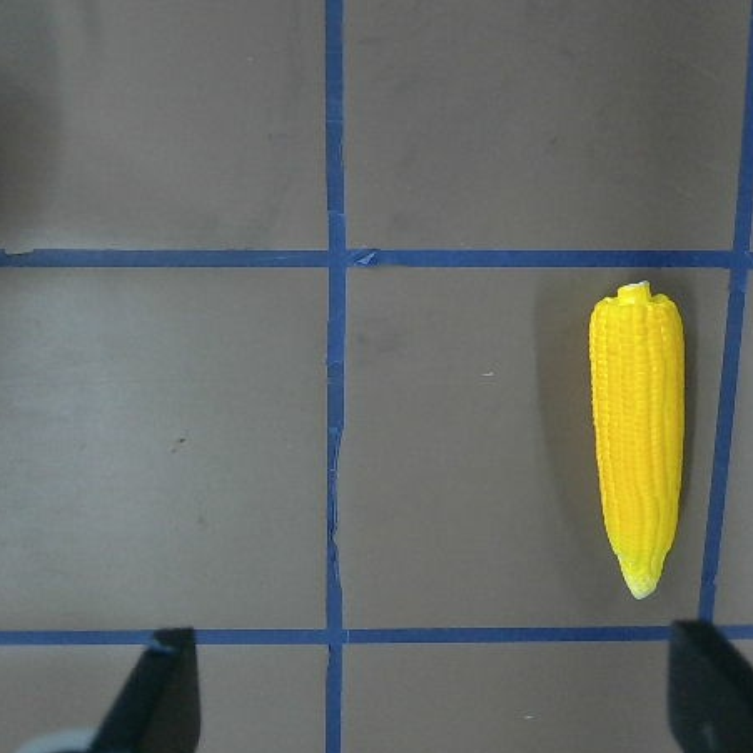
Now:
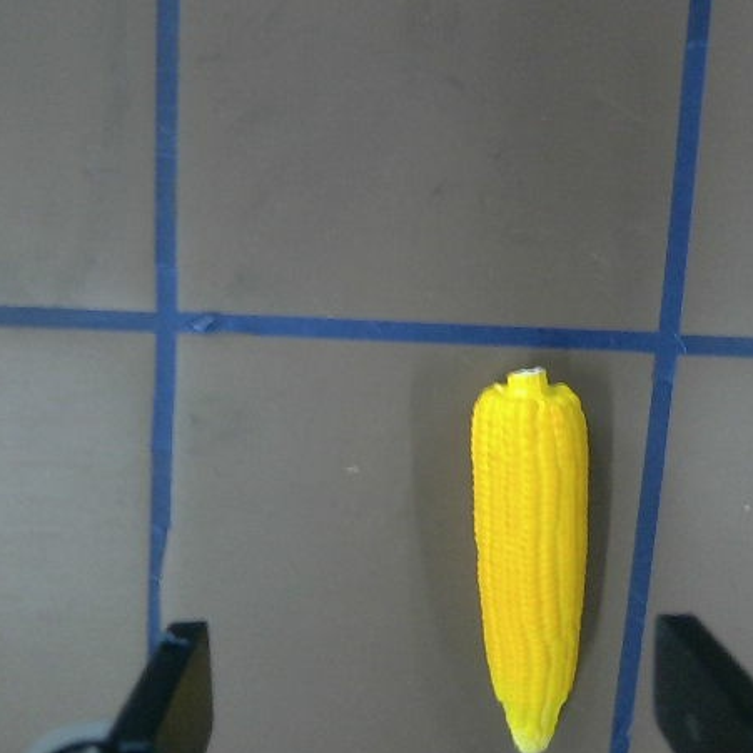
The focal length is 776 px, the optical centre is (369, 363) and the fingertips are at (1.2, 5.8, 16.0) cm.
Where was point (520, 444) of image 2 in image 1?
[633, 341]
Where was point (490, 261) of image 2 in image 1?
[596, 198]
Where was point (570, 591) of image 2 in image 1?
[674, 458]
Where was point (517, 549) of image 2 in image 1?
[632, 425]
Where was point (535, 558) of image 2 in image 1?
[647, 431]
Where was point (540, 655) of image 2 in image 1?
[651, 509]
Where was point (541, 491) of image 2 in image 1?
[651, 377]
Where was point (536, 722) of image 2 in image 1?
[648, 566]
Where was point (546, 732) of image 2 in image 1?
[655, 574]
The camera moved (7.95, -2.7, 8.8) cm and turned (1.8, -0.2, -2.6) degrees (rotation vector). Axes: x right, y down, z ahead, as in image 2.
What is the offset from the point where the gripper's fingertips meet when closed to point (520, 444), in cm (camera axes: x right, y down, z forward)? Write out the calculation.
In image 1: (633, 341)
Lens distortion: small
Without the rotation = (633, 341) rotated by (-1.8, 0.2, 2.6) degrees = (636, 377)
Shift in x = 636 - 520 = 116 px
Pixels from centre = 636 - 369 = 267 px
Depth = (focal length * move right - pixels from centre * move ahead) / shift = (776 * 7.95 - 267 * 8.8) / 116 = (6169.2 - 2349.6) / 116 = 3819.6 / 116 = 32.9 cm
Right of the camera = (x - centre x) * depth / focal length = (520 - 369) * 32.9 / 776 = 6.4 cm
Down from the camera = (y - centre y) * depth / focal length = (444 - 363) * 32.9 / 776 = 3.4 cm
Offset = (right, down, depth) - fingertips = (6.4, 3.4, 32.9) - (1.2, 5.8, 16.0) = (5.2, -2.4, 16.9) cm
Is that point where the fingertips would close? no
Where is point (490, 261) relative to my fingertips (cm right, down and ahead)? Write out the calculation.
In image 1: (596, 198)
Lens distortion: small
Without the rotation = (596, 198) rotated by (-1.8, 0.2, 2.6) degrees = (604, 234)
Shift in x = 604 - 490 = 114 px
Pixels from centre = 604 - 369 = 235 px
Depth = (focal length * move right - pixels from centre * move ahead) / shift = (776 * 7.95 - 235 * 8.8) / 114 = (6169.2 - 2068) / 114 = 4101.2 / 114 = 36.0 cm
Right of the camera = (x - centre x) * depth / focal length = (490 - 369) * 36.0 / 776 = 5.6 cm
Down from the camera = (y - centre y) * depth / focal length = (261 - 363) * 36.0 / 776 = -4.7 cm
Offset = (right, down, depth) - fingertips = (5.6, -4.7, 36.0) - (1.2, 5.8, 16.0) = (4.4, -10.5, 20.0) cm
Is that point where the fingertips would close? no
